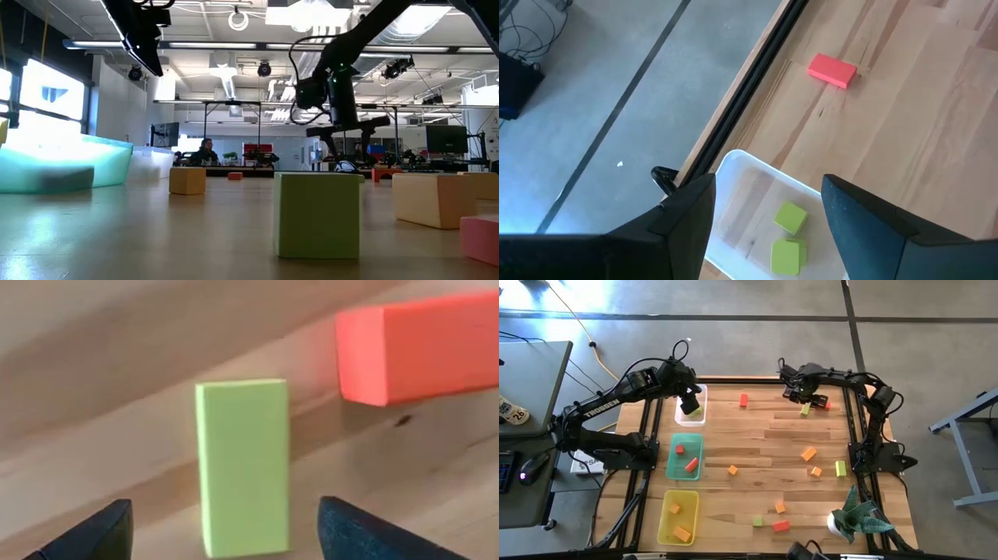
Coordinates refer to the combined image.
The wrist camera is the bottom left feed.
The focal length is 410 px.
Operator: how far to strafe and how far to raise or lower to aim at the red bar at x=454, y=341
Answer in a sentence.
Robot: Go 69 millimetres right and 42 millimetres up.
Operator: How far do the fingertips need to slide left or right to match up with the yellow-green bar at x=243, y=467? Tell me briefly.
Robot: Probably 7 millimetres right.
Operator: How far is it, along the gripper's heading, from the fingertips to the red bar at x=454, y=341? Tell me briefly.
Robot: Around 29 millimetres forward.
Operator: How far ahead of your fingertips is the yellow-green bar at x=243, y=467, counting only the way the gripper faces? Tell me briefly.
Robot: 30 millimetres in the pointing direction.
